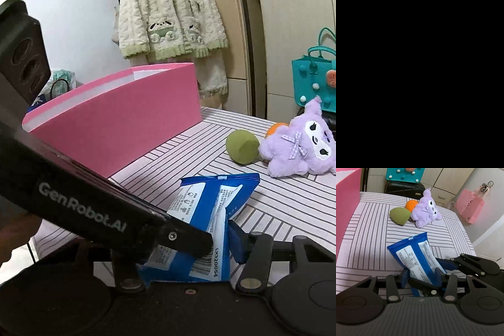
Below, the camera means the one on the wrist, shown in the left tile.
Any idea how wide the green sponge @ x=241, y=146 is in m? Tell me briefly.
About 0.039 m.
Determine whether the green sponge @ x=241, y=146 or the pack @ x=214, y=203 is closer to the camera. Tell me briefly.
Going with the pack.
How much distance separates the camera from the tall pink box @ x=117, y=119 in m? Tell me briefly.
Roughly 0.234 m from the viewpoint.
